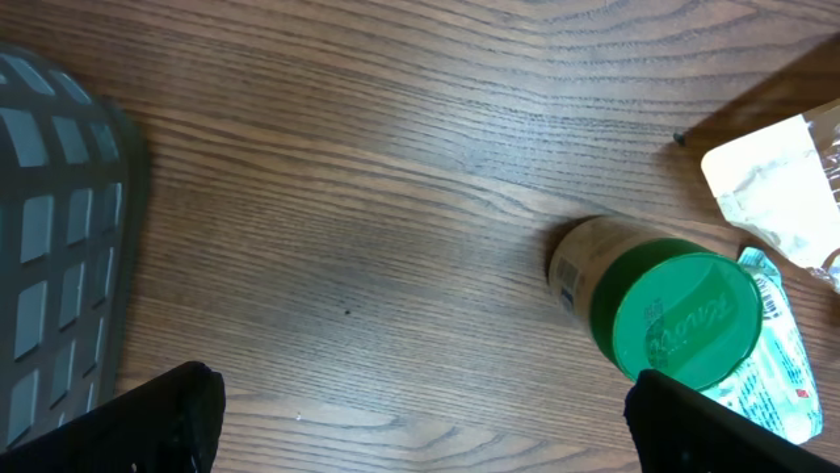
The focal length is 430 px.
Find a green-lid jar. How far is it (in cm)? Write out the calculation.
Position in the image: (663, 297)
Endpoints: (627, 374), (677, 237)
Apparent size = sqrt((677 - 627)^2 + (374 - 237)^2) = 146 px
Real size ≈ 6.3 cm
Depth = focal length * real size / apparent size = 430 * 6.3 / 146 = 18.6 cm
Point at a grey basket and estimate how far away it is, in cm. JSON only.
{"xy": [71, 143], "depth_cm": 15.9}
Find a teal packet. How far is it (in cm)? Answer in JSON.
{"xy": [768, 389], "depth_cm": 24.9}
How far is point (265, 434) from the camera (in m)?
0.275
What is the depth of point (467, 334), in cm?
26.6
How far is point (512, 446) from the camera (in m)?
0.285
